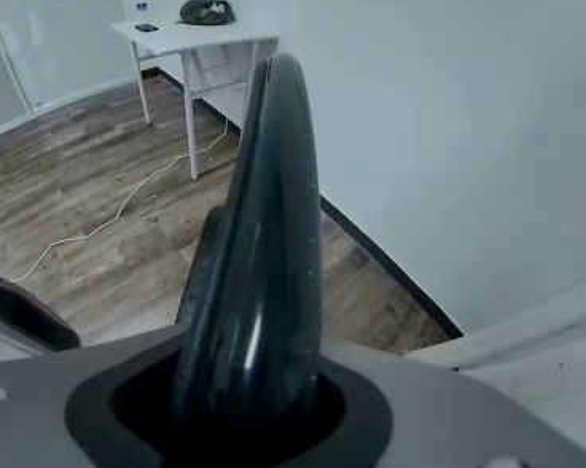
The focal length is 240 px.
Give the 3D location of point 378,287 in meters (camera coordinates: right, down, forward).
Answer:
(0.433, 0.270, 1.232)

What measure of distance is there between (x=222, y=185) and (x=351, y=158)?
727mm

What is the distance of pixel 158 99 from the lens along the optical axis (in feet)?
5.619

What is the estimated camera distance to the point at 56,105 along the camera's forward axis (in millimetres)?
1406

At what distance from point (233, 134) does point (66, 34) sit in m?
1.830

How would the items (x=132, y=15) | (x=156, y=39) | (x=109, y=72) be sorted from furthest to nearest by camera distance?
(x=109, y=72), (x=132, y=15), (x=156, y=39)

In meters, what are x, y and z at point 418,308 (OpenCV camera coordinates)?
(0.651, 0.384, 1.221)

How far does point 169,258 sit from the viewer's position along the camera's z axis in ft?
3.390

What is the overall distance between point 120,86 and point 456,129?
8.993 feet

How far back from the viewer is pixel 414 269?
1176 millimetres

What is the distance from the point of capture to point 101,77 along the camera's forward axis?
158.1 cm

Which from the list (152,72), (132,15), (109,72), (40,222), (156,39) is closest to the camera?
(156,39)

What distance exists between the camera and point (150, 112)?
1.593m

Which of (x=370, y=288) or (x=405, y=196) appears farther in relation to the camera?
(x=370, y=288)

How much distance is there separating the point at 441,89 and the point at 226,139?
4.362 ft

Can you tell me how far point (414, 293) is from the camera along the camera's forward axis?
4.020ft

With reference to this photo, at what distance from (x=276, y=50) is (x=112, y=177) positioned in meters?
1.211

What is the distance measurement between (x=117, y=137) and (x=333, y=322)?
1848mm

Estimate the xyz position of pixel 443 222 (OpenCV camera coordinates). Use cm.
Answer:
(62.2, -3.8, 95.8)

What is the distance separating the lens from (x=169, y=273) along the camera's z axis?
999mm

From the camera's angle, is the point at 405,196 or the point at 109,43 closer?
the point at 405,196

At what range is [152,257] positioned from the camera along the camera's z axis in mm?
1013
